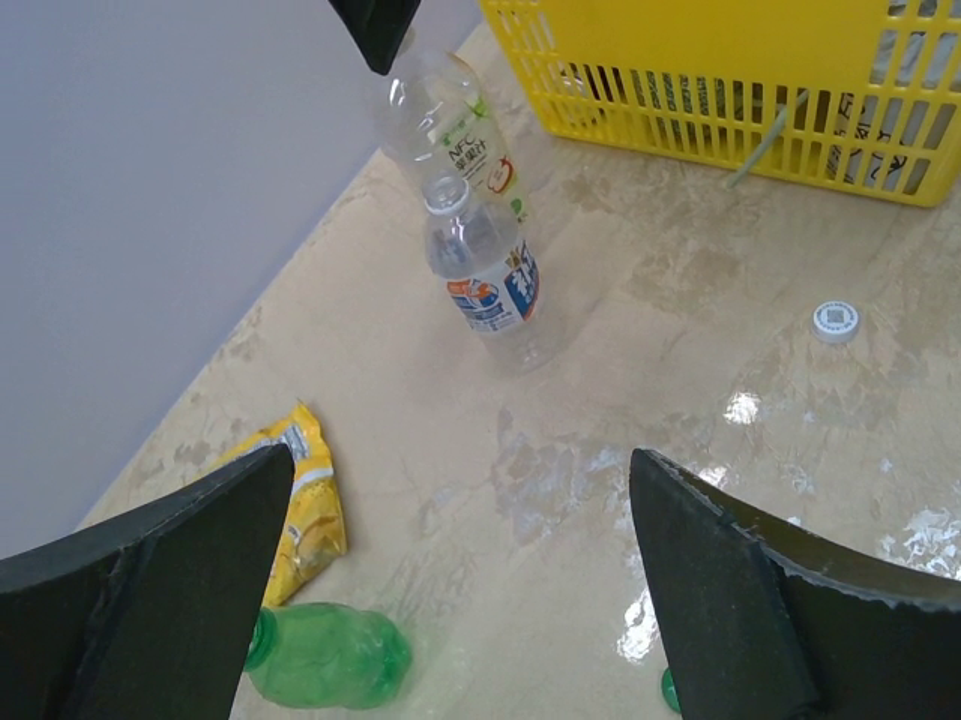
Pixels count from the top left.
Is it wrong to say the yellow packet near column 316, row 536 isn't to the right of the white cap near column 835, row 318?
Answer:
No
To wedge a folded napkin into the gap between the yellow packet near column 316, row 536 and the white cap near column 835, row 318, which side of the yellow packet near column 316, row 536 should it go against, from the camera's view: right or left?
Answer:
Right
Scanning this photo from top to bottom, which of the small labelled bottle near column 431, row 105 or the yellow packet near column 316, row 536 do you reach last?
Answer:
The yellow packet
